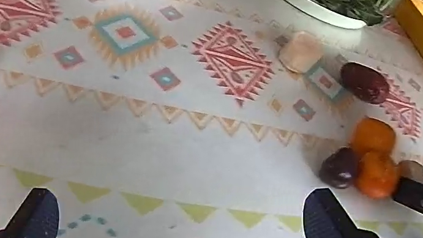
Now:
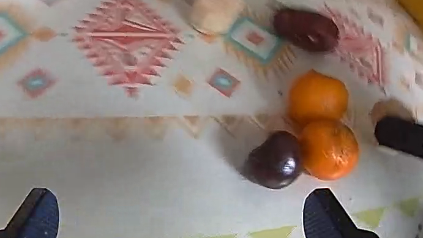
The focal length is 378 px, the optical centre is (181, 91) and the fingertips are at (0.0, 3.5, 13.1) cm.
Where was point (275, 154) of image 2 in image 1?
[338, 167]
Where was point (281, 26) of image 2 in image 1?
[346, 77]
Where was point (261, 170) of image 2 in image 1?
[329, 174]
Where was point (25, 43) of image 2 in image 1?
[153, 46]
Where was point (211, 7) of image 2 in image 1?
[300, 51]
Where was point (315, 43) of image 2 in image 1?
[371, 95]
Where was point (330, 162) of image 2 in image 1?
[375, 181]
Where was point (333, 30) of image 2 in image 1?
[385, 87]
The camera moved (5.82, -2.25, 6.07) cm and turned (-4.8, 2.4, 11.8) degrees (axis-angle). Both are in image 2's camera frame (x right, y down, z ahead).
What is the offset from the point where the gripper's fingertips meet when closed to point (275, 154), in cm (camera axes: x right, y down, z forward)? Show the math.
Same point in image 1: (338, 167)
Lens distortion: too large to triangulate
Estimated depth ~ 17.7 cm
Right of the camera ~ 4.5 cm
Down from the camera ~ 3.1 cm
Offset = (right, down, depth) - fingertips = (4.5, 3.1, 17.7) - (0.0, 3.5, 13.1) = (4.5, -0.4, 4.6) cm
Between the fingers? no
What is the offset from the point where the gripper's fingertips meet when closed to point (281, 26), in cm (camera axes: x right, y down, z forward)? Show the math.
Same point in image 1: (346, 77)
Lens distortion: too large to triangulate
Estimated depth ~ 26.6 cm
Right of the camera ~ 7.3 cm
Down from the camera ~ -4.7 cm
Offset = (right, down, depth) - fingertips = (7.3, -4.7, 26.6) - (0.0, 3.5, 13.1) = (7.3, -8.2, 13.5) cm
Between the fingers? no
